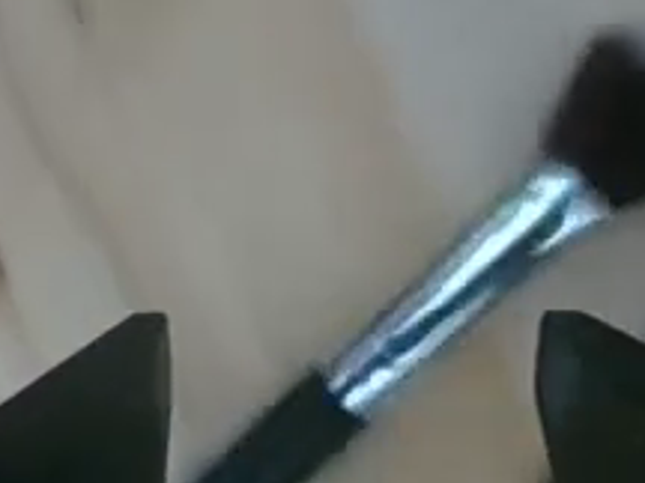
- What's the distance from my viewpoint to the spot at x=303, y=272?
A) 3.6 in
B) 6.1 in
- B
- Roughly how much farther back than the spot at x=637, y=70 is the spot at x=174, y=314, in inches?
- 0.9 in
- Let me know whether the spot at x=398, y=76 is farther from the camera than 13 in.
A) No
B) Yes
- A
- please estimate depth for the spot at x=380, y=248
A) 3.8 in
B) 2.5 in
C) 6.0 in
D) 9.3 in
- C
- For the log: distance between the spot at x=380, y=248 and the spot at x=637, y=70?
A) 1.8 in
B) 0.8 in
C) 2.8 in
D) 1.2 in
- A
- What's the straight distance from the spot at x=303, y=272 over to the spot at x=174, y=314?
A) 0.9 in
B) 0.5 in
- A
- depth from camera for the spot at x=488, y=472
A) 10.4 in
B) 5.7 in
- B
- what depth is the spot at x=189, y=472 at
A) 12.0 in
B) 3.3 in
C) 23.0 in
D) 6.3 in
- D
